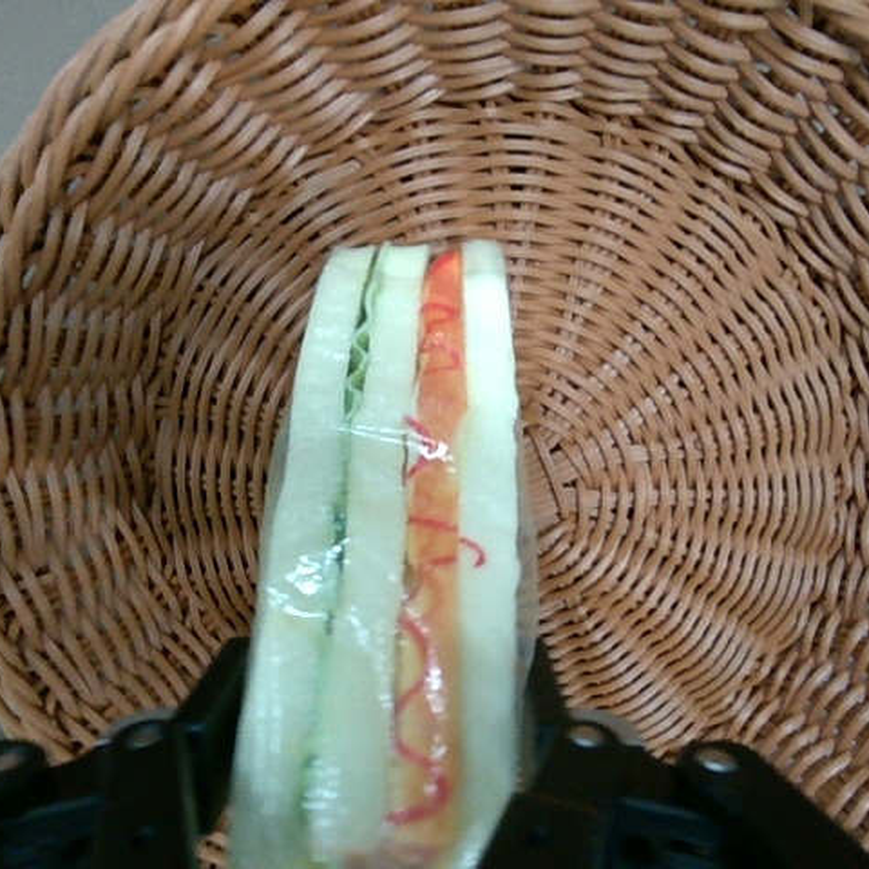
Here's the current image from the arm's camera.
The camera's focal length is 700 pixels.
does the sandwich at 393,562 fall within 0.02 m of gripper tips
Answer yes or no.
No.
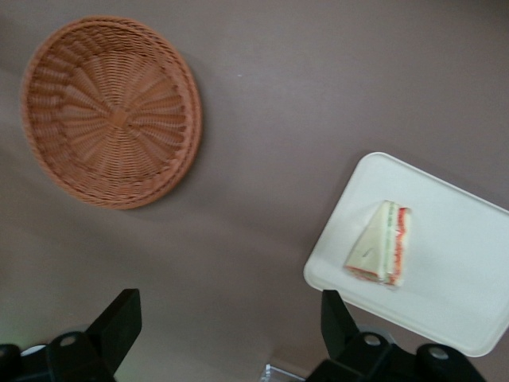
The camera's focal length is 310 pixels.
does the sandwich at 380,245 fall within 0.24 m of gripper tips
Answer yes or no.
No.
